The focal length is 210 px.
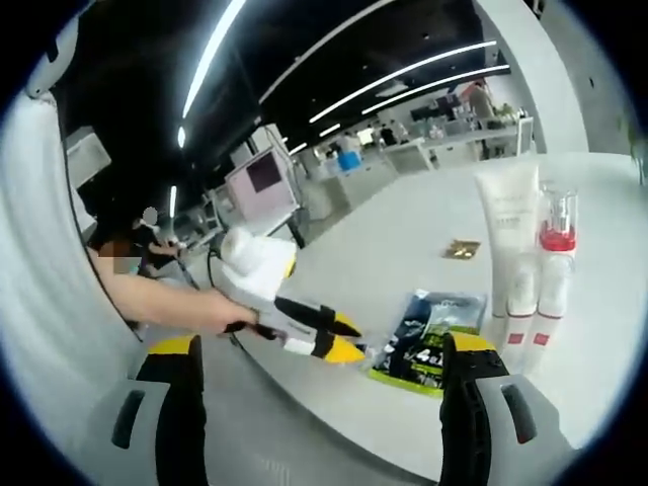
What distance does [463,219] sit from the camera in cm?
43.8

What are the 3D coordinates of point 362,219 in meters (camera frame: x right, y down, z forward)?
(0.156, -0.090, 0.780)

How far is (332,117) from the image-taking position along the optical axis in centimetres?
441.2

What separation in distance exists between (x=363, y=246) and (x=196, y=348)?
511 millimetres

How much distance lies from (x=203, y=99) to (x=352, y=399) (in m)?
1.021

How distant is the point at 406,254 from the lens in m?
0.432

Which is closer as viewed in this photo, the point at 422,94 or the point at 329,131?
the point at 422,94

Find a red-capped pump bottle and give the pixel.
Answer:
(559,224)

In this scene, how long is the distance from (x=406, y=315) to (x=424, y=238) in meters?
0.239

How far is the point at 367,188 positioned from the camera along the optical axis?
2821 mm

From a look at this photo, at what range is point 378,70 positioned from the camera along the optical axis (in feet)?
10.196

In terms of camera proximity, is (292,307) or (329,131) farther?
(329,131)

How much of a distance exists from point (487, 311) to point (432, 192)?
599 millimetres

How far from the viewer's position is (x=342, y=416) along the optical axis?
180 millimetres

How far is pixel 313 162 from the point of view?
5005 millimetres

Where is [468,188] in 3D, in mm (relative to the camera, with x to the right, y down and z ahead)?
(498, -186, 584)

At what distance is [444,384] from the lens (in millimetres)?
68
